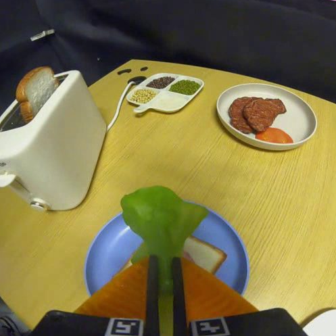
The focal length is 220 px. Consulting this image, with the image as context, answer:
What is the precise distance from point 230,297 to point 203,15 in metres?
0.682

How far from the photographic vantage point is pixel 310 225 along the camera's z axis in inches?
10.32

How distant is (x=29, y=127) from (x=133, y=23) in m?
0.635

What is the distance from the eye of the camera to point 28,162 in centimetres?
23.2

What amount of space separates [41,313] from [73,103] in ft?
1.247

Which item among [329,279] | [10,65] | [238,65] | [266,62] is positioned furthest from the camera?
[10,65]

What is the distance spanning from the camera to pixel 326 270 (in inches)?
8.40

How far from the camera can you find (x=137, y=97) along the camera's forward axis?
1.649 ft

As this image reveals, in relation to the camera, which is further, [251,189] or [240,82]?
[240,82]

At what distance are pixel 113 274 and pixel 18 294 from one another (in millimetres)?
196

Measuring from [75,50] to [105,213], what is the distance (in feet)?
2.960

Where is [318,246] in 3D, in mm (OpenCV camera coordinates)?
(211, 124, 239)

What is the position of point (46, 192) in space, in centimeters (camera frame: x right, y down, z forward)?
(-17.5, 4.0, 28.3)

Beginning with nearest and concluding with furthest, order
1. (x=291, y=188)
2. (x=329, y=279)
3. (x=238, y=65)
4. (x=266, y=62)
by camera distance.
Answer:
(x=329, y=279), (x=291, y=188), (x=266, y=62), (x=238, y=65)

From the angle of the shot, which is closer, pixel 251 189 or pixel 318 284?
pixel 318 284

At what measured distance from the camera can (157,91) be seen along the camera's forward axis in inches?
19.86

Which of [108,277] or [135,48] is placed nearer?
[108,277]

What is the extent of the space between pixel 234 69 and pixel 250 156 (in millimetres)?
394

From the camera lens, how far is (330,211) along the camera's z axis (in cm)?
26.8

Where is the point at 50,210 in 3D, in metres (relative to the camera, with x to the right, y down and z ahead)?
(-0.206, 0.084, 0.343)

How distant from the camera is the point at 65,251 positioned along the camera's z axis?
291 mm

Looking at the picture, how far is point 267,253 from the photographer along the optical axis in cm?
25.2

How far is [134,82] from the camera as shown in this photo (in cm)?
58.2
